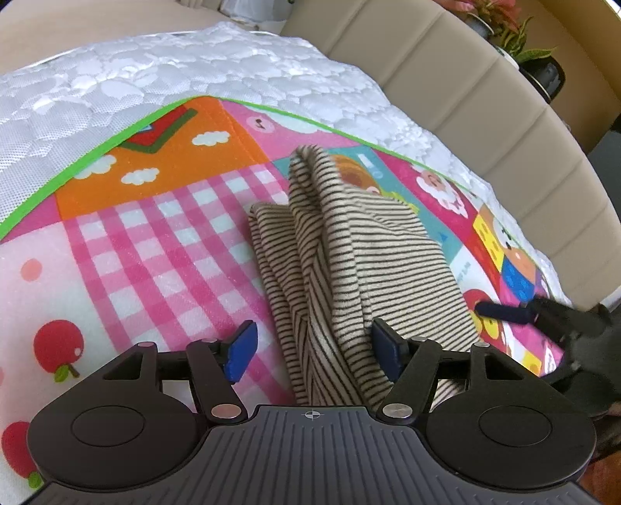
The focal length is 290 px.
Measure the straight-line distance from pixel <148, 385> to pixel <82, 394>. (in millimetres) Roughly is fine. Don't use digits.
Twenty-one millimetres.
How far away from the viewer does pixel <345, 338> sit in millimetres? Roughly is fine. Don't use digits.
One hundred thirty-four millimetres.
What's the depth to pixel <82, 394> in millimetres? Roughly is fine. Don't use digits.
Fifty-three millimetres.
